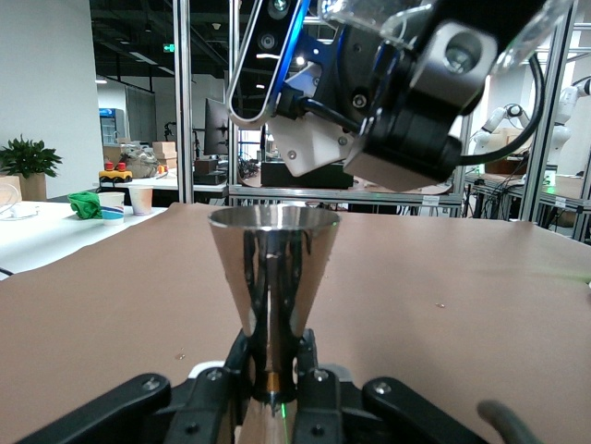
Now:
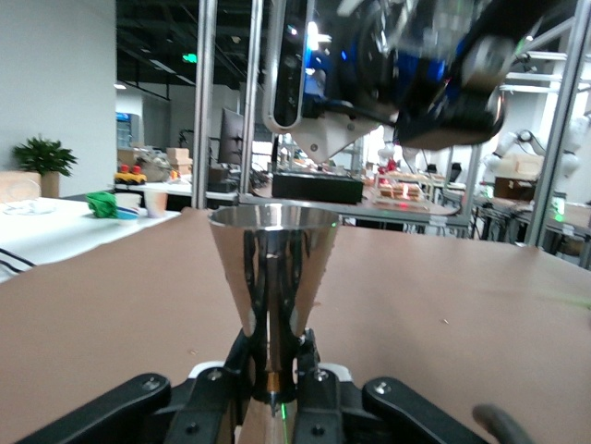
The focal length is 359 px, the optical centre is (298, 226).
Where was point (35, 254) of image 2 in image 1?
[16, 262]
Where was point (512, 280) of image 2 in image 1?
[507, 258]
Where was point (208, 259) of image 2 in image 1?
[197, 255]
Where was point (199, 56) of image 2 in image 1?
[176, 48]
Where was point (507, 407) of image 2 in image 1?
[509, 393]
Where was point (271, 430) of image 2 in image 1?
moved
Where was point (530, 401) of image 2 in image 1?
[532, 385]
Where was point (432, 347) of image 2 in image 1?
[430, 334]
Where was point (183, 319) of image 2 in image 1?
[171, 321]
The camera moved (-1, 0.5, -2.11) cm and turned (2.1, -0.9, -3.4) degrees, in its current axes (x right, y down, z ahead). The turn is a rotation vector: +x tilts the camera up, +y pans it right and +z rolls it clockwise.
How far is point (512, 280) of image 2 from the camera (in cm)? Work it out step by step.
Same point in image 1: (507, 258)
Lens distortion: small
With the camera's turn undone = (507, 258) rotated by (-2.1, 0.9, 3.4) degrees = (513, 284)
Shift in y = 284 - 280 = 4 px, too small to triangulate
Estimated depth ~ 79.1 cm
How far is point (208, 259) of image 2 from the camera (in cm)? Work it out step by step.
Same point in image 1: (197, 255)
Lens distortion: small
With the camera's turn undone = (197, 255) rotated by (-2.1, 0.9, 3.4) degrees = (201, 262)
Shift in x = 201 - 208 = -7 px, too small to triangulate
Estimated depth ~ 74.4 cm
